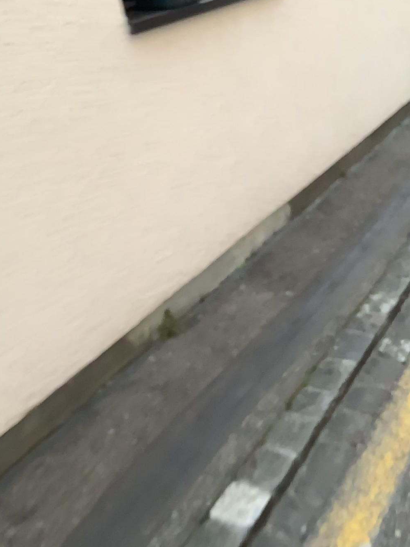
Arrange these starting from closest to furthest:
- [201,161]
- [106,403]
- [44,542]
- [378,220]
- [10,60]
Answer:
[44,542], [10,60], [106,403], [201,161], [378,220]

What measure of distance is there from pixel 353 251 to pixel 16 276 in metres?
1.65

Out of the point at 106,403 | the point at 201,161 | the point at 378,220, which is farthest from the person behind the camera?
the point at 378,220

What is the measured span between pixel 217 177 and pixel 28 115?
3.50 feet

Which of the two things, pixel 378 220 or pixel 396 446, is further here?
pixel 378 220

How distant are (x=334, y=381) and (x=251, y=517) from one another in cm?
63

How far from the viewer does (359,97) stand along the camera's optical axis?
4.14 m

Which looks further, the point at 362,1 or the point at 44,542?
the point at 362,1

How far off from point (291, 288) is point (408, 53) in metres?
3.01

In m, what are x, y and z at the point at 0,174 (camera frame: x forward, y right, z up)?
(1.82, -0.55, 0.27)

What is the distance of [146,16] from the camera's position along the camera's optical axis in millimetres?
2332

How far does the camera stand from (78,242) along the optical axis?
2.11 m

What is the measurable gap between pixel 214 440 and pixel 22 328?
65 centimetres

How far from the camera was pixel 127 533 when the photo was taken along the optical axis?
169 centimetres

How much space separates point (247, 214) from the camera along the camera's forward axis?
3064 mm

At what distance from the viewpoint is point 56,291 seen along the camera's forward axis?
80.9 inches

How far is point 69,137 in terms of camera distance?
202 centimetres

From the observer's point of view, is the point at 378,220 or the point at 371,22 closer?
the point at 378,220

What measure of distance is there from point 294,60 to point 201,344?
64.2 inches

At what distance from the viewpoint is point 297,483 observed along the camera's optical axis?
1.82 meters

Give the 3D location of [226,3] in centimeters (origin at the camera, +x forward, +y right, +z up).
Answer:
(272, 9, 110)

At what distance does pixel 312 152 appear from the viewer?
3.62 metres

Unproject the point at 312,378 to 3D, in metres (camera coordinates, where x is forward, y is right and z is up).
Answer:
(2.19, 0.36, -0.35)
